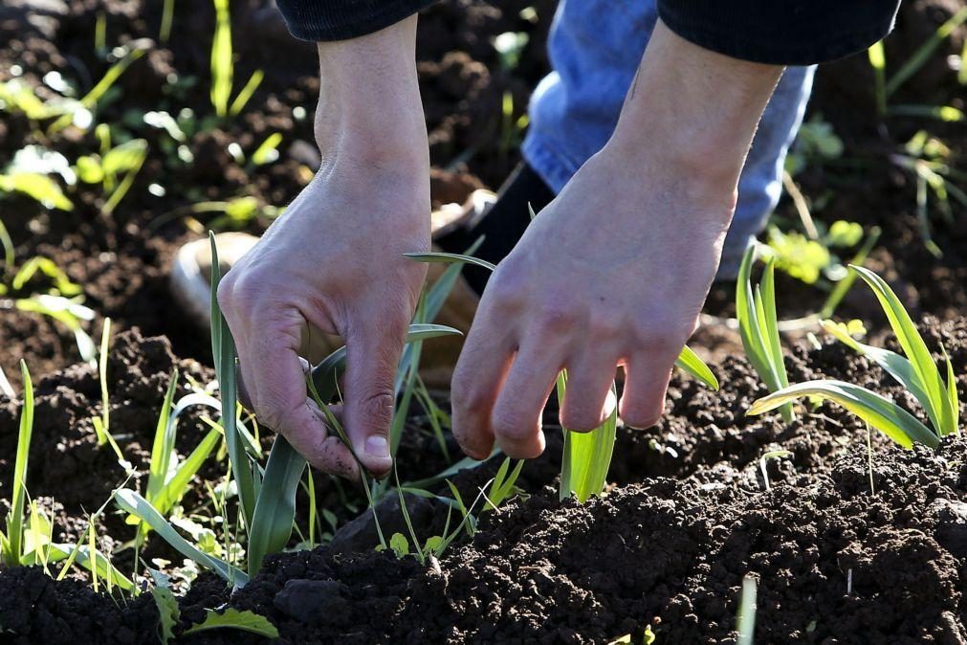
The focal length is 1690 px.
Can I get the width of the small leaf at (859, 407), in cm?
1.5 cm, roughly.
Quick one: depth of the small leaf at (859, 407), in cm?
I'd say 95.0 cm.
